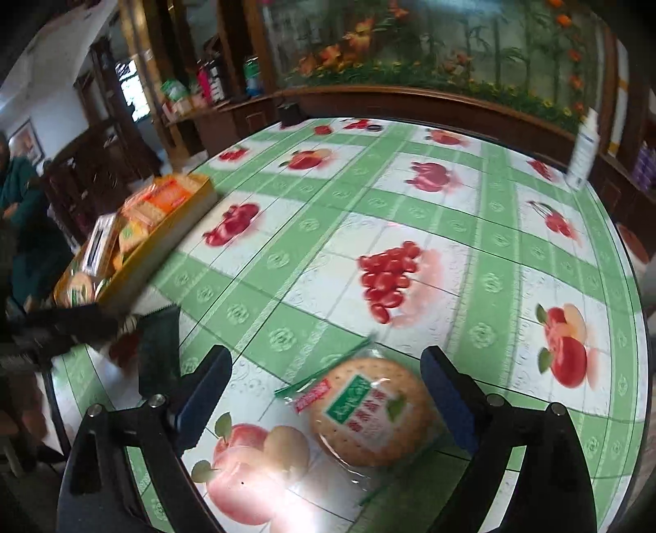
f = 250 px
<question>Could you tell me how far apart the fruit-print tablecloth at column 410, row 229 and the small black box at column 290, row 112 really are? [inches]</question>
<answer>around 18.8 inches</answer>
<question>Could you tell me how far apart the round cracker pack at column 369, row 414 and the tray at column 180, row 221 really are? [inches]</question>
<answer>around 12.2 inches</answer>
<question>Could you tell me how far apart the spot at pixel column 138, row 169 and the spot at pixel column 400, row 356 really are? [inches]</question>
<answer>around 152.9 inches</answer>
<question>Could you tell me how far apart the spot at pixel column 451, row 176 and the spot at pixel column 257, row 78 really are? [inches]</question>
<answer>around 55.0 inches</answer>
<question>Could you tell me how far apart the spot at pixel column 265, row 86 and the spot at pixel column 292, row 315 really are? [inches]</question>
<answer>around 58.2 inches</answer>
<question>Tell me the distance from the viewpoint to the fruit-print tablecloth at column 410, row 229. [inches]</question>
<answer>around 9.9 inches</answer>
